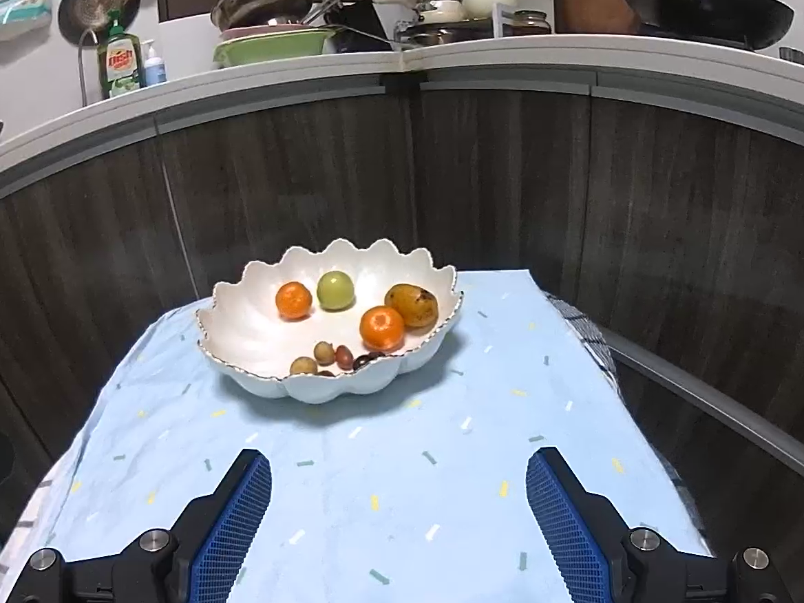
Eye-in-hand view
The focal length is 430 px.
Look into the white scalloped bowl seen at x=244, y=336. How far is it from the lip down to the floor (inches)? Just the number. 2.3
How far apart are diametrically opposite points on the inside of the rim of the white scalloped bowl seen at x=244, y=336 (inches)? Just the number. 10.4
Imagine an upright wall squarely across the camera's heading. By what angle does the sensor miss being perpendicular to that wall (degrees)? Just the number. 61
